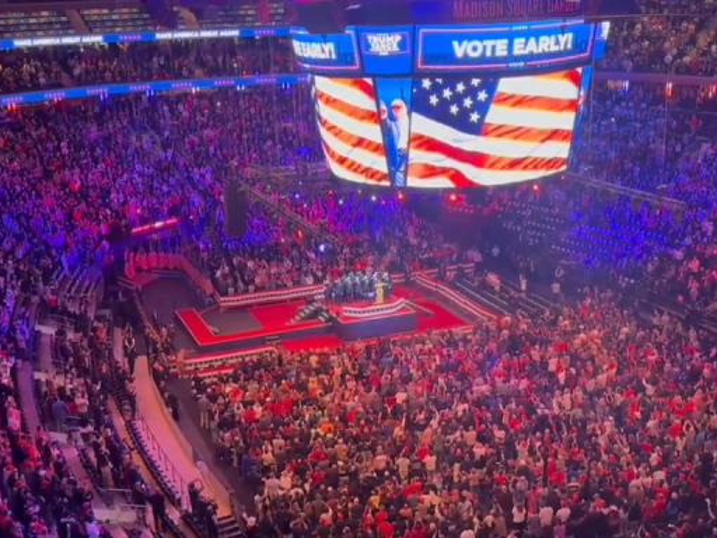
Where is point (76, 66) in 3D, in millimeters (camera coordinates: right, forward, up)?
(-11945, 38893, 8566)

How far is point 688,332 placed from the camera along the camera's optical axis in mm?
24596

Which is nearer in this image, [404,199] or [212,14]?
[404,199]

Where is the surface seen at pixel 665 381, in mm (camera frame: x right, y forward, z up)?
(6355, 18975, -2331)

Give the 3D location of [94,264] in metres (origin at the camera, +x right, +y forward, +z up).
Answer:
(-8.42, 29.29, 0.16)

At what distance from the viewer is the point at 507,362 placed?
2060cm

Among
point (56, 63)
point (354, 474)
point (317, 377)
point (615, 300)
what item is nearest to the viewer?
point (354, 474)

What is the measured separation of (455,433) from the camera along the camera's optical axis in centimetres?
1729

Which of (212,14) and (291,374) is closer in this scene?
(291,374)

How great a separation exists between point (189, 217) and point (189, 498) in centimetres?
1747

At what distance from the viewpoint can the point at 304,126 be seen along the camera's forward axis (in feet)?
139

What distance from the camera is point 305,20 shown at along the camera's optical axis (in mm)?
19892

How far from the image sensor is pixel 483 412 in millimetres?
17778

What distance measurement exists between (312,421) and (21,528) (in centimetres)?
690

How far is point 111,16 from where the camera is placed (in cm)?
4111

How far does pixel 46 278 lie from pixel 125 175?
9.53 metres

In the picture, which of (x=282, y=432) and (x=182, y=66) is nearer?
(x=282, y=432)

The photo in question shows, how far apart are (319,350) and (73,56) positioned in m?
22.4

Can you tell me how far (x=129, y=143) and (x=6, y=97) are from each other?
4.94 metres

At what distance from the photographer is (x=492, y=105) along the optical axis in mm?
20980

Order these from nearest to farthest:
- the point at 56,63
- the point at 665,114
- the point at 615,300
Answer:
the point at 615,300 → the point at 665,114 → the point at 56,63

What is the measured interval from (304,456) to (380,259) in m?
15.3

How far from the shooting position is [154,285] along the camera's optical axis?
31573 mm
